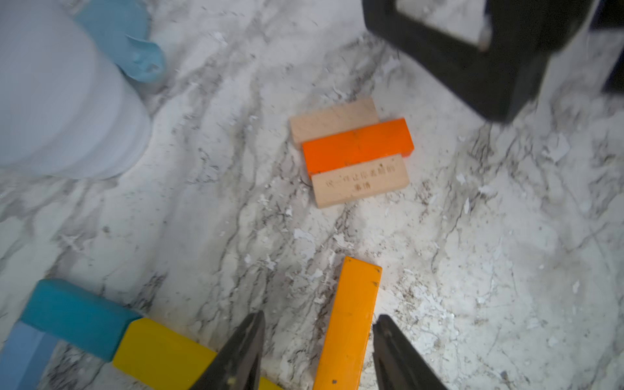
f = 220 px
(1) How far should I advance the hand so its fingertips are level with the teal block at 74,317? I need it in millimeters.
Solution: 49 millimeters
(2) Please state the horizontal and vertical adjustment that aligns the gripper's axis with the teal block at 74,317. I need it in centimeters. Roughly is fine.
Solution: 18 centimeters left; 6 centimeters down
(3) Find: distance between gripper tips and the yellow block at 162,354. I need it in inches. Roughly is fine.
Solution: 5 inches
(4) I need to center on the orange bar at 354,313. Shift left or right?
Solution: Right
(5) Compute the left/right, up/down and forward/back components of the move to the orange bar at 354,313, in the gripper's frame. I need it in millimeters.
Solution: 27 millimeters right; 49 millimeters down; 41 millimeters forward
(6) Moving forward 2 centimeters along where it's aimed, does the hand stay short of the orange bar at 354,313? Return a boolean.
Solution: True
